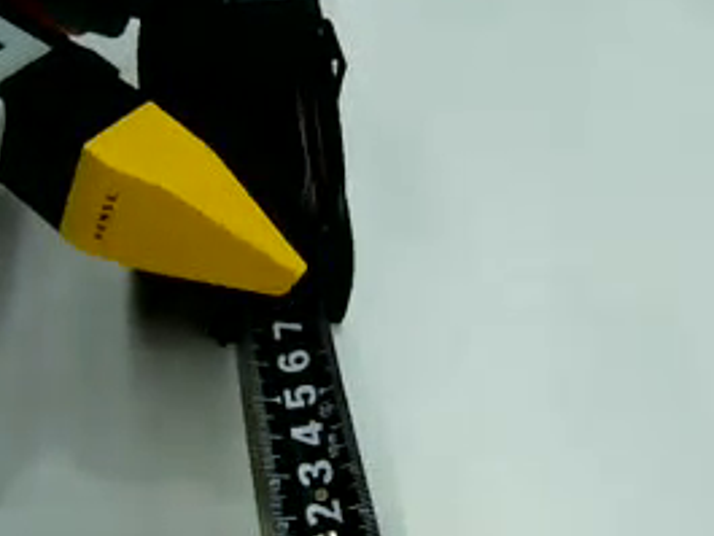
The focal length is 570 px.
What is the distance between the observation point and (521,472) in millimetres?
140

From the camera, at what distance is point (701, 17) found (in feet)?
0.896

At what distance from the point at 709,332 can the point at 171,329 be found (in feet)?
0.566

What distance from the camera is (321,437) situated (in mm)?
123

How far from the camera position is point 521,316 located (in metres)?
0.167

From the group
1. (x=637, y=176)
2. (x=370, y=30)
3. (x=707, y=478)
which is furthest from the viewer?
(x=370, y=30)

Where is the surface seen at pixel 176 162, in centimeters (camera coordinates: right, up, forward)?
(-3.7, 2.2, 11.2)

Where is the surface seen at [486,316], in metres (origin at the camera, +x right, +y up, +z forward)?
(0.039, -0.015, 0.168)

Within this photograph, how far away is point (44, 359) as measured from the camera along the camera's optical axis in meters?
0.164

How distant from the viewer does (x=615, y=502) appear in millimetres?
133

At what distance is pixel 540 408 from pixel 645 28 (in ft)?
0.744

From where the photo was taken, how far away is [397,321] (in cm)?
16.9

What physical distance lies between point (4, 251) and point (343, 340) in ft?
0.448

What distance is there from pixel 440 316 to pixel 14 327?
142 mm

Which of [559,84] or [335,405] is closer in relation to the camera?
[335,405]

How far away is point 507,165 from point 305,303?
9.7 cm

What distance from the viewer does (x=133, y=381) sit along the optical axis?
0.523ft

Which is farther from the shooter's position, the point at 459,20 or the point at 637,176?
the point at 459,20

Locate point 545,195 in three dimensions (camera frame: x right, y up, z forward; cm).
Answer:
(6.7, 2.6, 19.4)

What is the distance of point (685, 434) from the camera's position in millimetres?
142

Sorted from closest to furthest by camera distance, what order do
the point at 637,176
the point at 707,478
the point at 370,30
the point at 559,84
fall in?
the point at 707,478, the point at 637,176, the point at 559,84, the point at 370,30

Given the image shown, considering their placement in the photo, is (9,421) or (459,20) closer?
(9,421)

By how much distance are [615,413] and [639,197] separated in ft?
0.282
